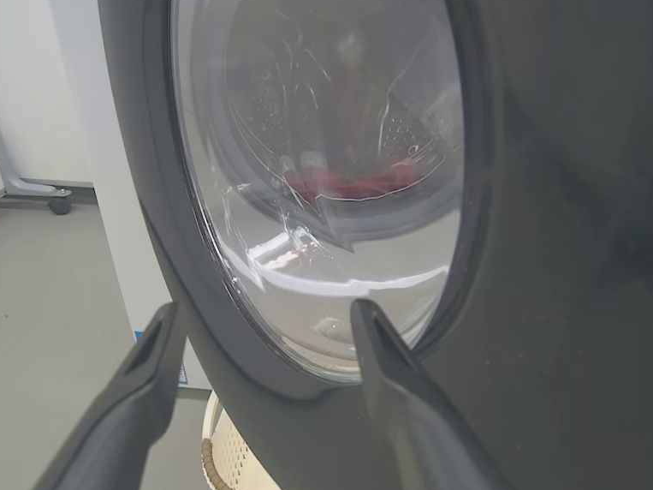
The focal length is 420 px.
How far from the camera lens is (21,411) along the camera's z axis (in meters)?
0.47

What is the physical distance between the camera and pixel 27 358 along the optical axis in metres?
0.52

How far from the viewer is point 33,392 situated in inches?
19.28

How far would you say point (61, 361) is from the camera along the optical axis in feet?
1.77
